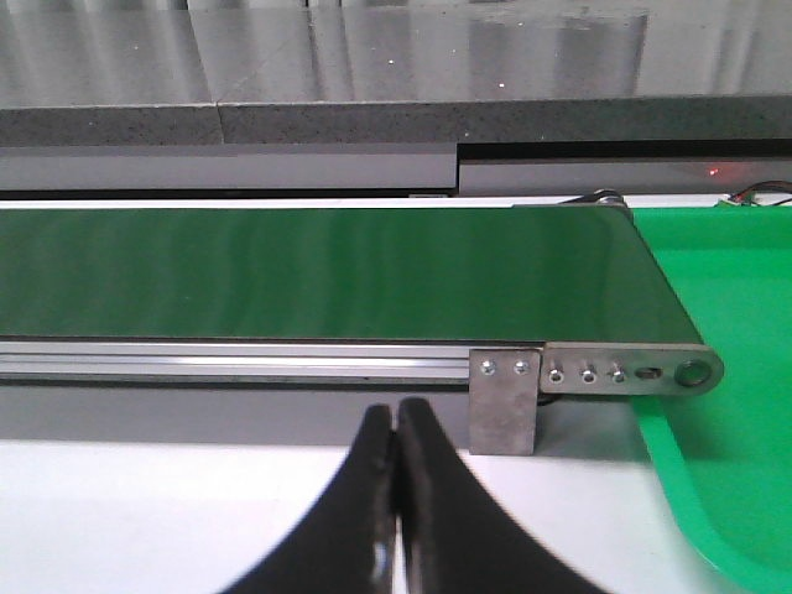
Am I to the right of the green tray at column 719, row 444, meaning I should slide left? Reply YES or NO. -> NO
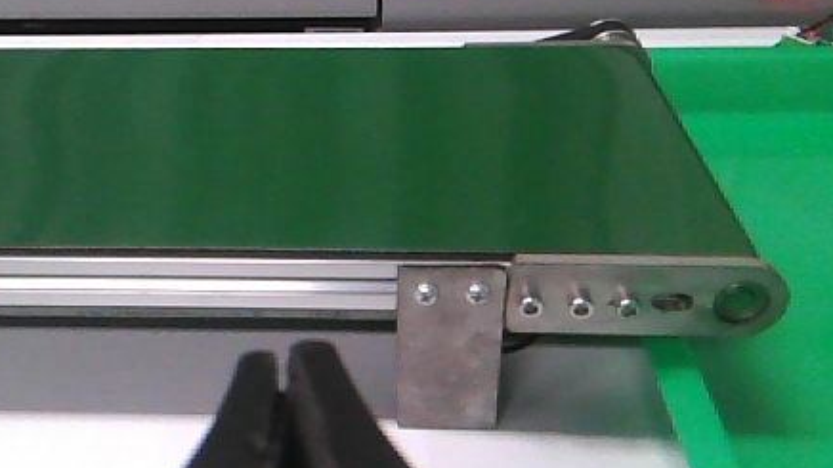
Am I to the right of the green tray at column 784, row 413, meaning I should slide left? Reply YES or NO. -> NO
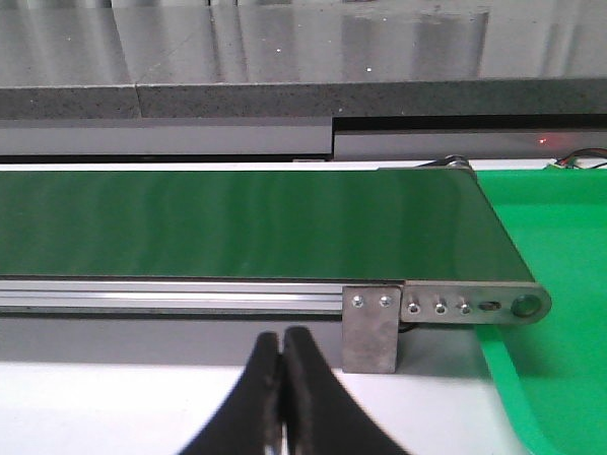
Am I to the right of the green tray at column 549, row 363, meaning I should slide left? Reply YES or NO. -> NO
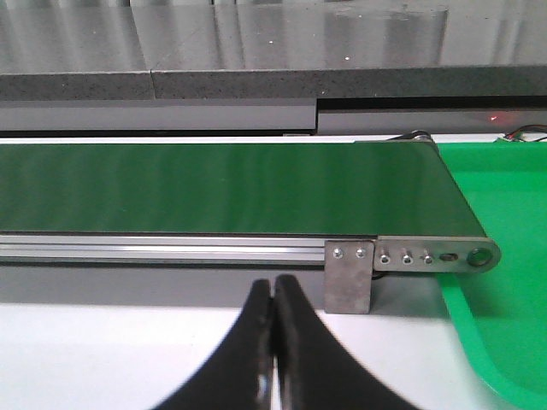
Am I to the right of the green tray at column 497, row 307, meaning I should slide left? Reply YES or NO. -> NO
